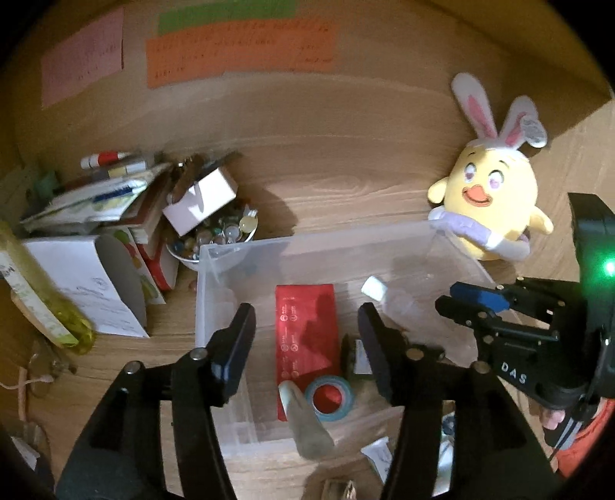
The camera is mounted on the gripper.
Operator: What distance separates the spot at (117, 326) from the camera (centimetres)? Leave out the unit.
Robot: 18.4
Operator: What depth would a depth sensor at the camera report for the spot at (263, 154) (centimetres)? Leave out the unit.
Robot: 26.5
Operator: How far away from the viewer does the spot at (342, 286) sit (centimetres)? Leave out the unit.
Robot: 26.3
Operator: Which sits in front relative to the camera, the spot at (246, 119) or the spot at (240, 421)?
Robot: spot at (240, 421)
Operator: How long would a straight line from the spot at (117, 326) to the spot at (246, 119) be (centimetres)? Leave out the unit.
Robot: 27.1
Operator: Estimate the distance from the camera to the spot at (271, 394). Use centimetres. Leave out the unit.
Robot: 17.4
